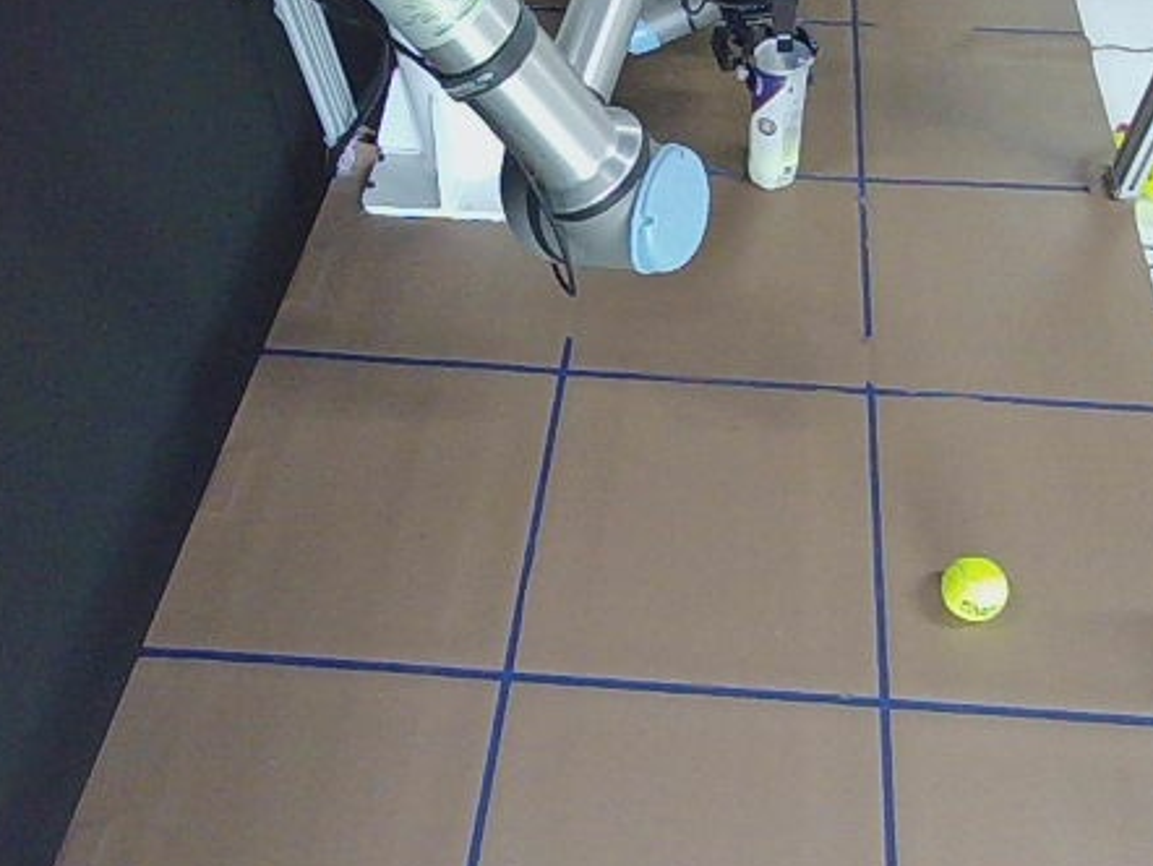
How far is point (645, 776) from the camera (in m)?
0.960
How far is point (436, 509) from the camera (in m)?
1.131
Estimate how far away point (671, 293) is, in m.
1.330
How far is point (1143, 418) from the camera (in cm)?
121.1
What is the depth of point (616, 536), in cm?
111.8
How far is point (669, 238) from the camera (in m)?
0.876
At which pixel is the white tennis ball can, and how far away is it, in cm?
(778, 69), 132.2 cm
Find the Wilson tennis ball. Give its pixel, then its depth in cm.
(974, 588), 101.9 cm
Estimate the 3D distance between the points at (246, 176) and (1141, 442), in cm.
125.9
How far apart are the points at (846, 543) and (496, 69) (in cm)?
65.0
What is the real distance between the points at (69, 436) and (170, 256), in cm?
27.2
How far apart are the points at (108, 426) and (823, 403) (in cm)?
84.2
